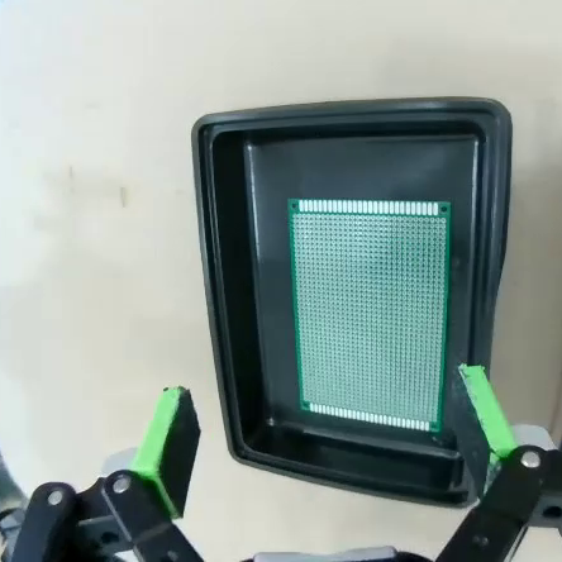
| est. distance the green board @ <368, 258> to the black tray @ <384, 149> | 2.0 inches. |
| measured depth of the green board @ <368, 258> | 8.5 inches. |
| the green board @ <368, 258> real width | 3.0 inches. |
